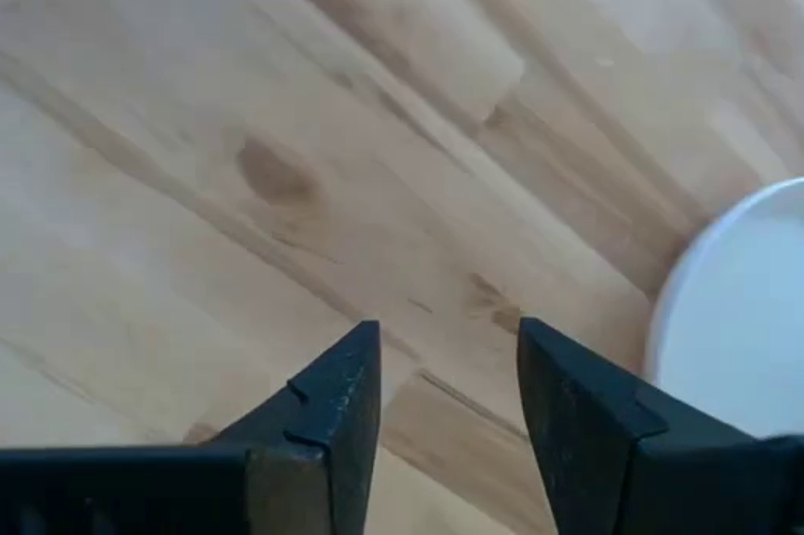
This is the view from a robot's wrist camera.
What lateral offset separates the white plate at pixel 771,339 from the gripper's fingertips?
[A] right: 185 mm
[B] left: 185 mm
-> [A]
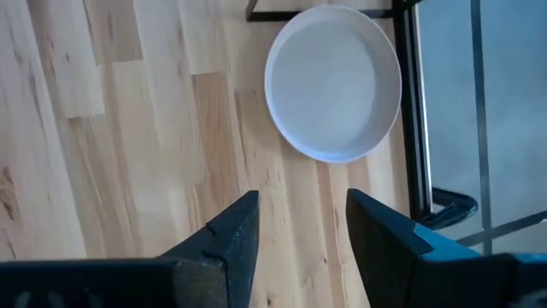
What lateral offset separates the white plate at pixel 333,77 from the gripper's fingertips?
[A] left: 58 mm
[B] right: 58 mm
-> [B]
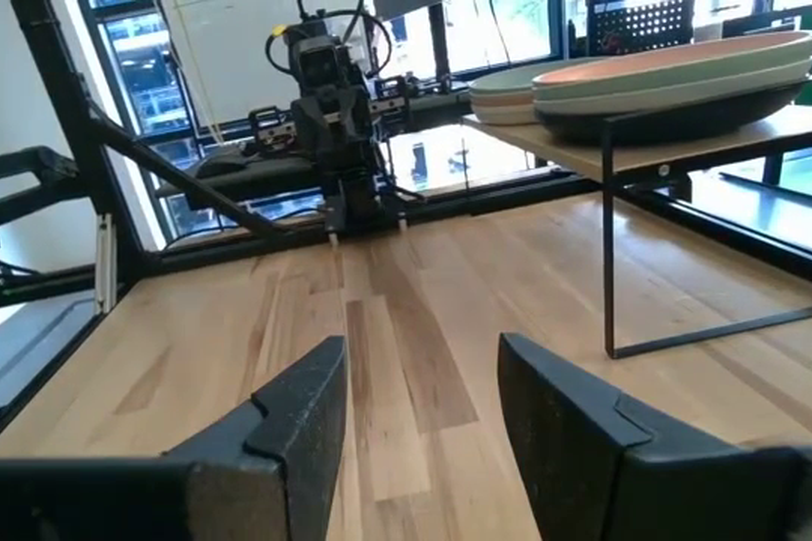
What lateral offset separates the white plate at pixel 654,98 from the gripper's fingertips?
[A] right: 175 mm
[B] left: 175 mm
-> [A]
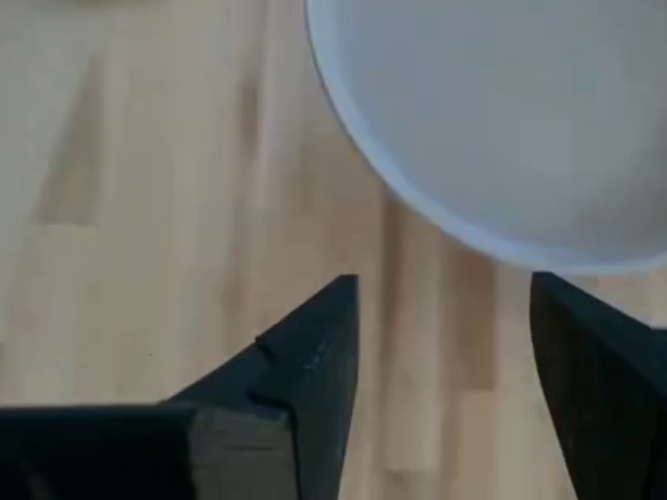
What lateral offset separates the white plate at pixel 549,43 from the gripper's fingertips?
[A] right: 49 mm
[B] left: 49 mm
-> [A]
